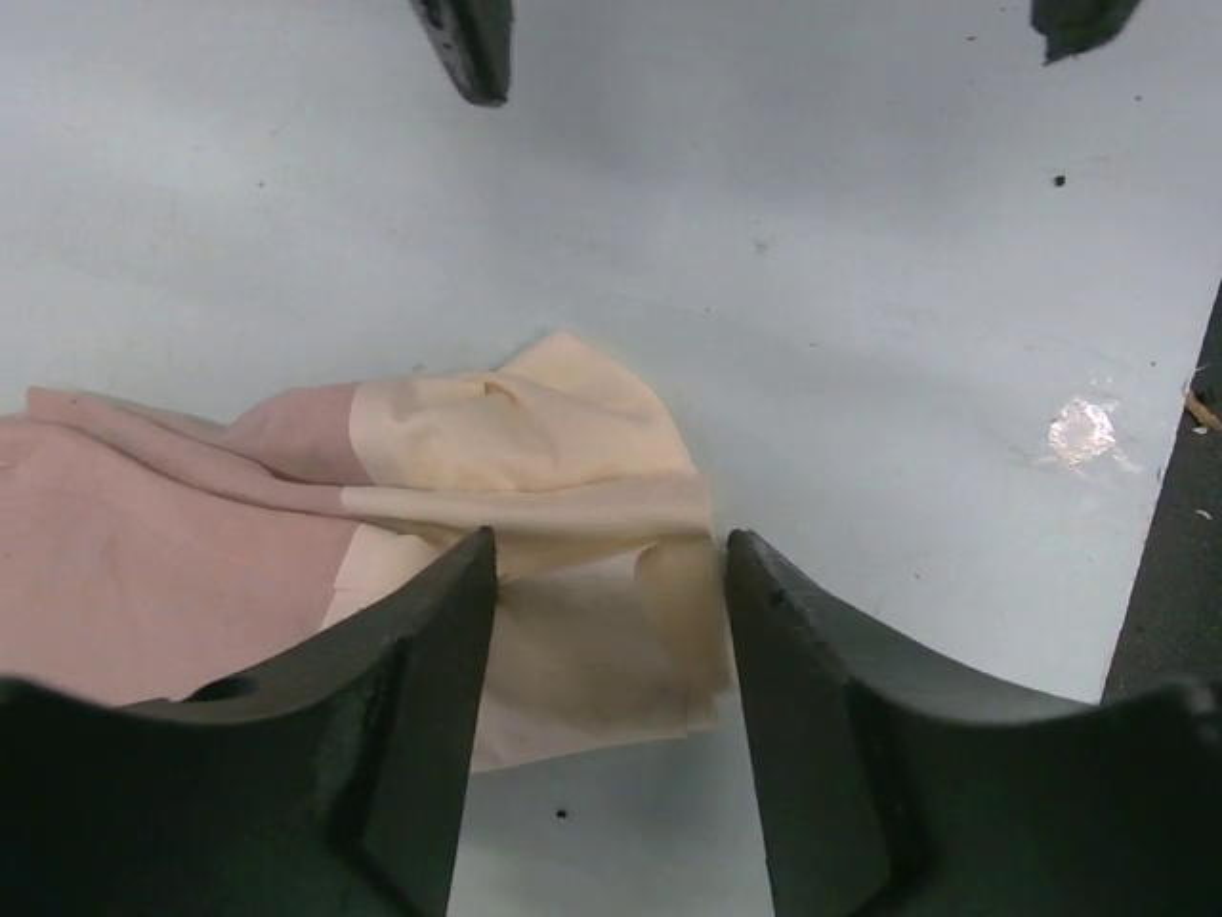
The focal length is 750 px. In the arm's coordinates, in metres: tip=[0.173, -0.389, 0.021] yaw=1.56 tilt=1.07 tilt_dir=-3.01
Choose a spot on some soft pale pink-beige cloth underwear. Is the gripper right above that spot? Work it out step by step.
Soft pale pink-beige cloth underwear: pixel (176, 549)
Where the gripper would land: (608, 553)
Offset right in the image ≈ -0.100 m
Offset up in the image ≈ 0.002 m
Image right, in the arm's axes = (cos(yaw), sin(yaw)) = (cos(1.56), sin(1.56)) = (0.011, 1.000)
Image up, in the arm's axes = (-sin(yaw), cos(yaw)) = (-1.000, 0.011)
Move = offset right × image right + offset up × image up = -0.100 × (0.011, 1.000) + 0.002 × (-1.000, 0.011) = (-0.003, -0.100) m
New position = tip + move = (0.173, -0.389) + (-0.003, -0.100) = (0.170, -0.489) m
Length of the move = √((-0.003)² + (-0.100)²) = 0.100 m
Lined up (within 0.02 m)? 0.100 ≥ 0.02, so no
